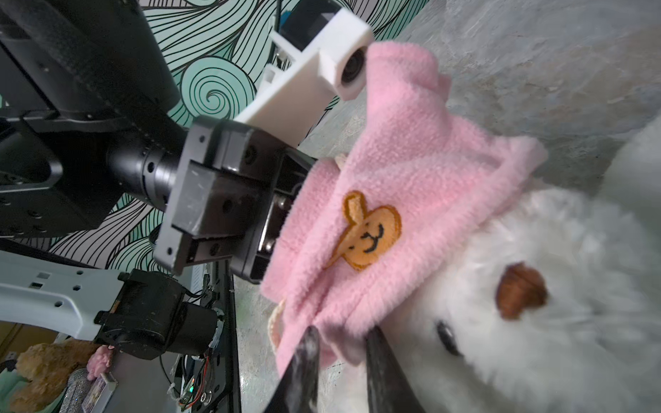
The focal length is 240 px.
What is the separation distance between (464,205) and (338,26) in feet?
0.337

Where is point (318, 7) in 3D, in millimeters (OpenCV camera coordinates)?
(-6, -97, 124)

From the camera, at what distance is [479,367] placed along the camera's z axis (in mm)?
68

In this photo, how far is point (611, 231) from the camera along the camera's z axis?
0.186 ft

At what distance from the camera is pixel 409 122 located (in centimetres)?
9.3

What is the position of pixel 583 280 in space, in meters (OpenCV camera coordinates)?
(0.062, 0.017, 0.057)

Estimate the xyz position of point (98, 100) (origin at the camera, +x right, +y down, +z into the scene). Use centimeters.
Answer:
(-11.3, -4.9, 12.2)

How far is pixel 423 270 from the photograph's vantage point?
7.7 centimetres

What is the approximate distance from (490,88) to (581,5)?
131 mm

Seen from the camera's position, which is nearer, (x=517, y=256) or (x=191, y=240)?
(x=517, y=256)

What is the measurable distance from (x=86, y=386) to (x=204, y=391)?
0.487m

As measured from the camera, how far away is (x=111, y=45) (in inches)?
4.49

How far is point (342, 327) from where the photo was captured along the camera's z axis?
90 mm

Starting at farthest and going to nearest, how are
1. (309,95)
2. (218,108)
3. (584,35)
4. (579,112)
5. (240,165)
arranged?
(218,108) > (584,35) > (579,112) > (309,95) > (240,165)

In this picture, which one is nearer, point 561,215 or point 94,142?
point 561,215

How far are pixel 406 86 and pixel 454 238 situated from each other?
62 millimetres

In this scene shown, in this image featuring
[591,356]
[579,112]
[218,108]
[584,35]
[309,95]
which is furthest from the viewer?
[218,108]

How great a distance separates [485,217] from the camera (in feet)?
0.233

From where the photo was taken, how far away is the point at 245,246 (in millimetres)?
116

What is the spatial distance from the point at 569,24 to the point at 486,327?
0.392 m

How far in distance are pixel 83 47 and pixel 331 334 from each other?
0.146 m

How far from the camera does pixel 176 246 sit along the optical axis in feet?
0.327
